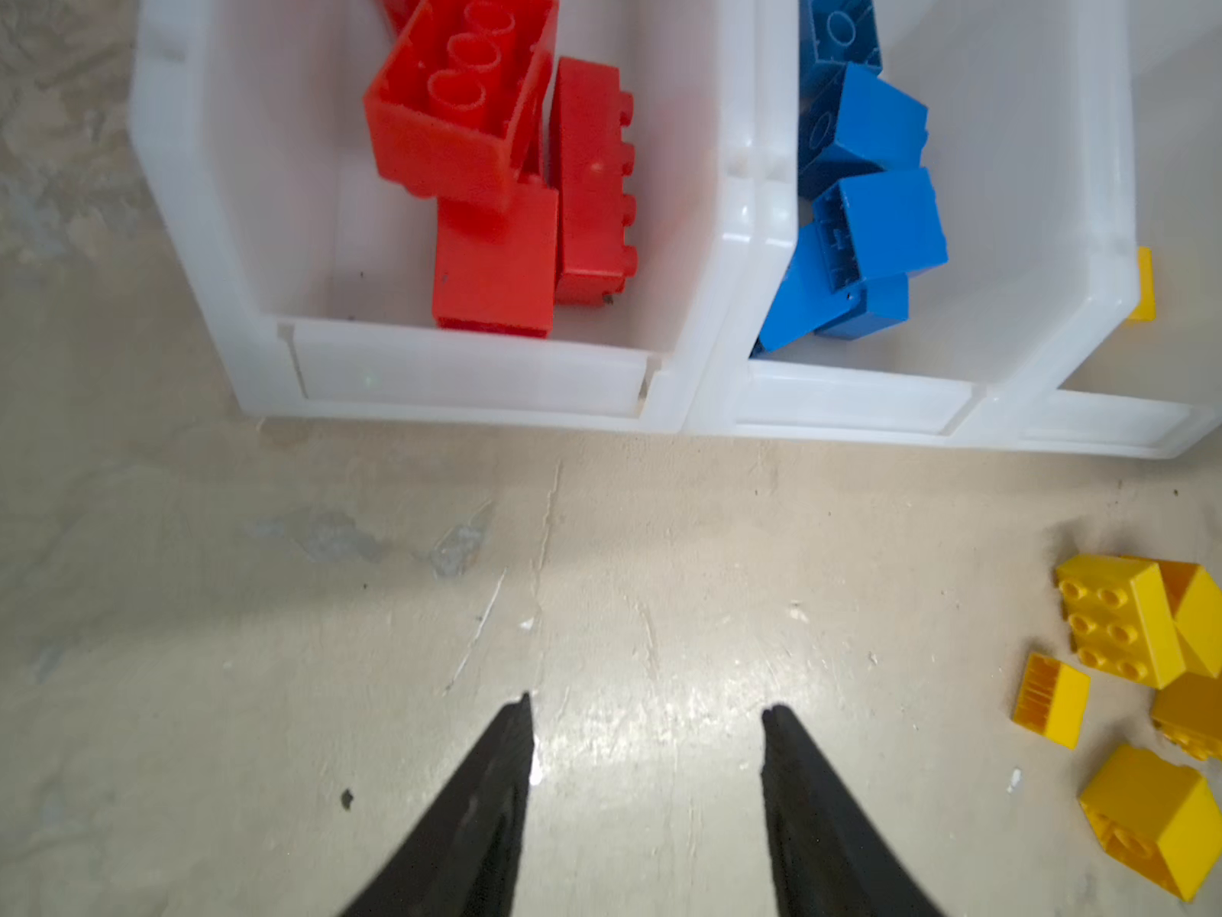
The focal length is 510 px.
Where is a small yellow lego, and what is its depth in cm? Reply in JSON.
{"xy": [1151, 810], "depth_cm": 22.7}
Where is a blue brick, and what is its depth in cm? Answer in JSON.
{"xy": [861, 128], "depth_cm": 18.7}
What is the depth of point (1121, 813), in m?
0.232
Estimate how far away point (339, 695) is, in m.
0.162
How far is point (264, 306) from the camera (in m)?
0.119
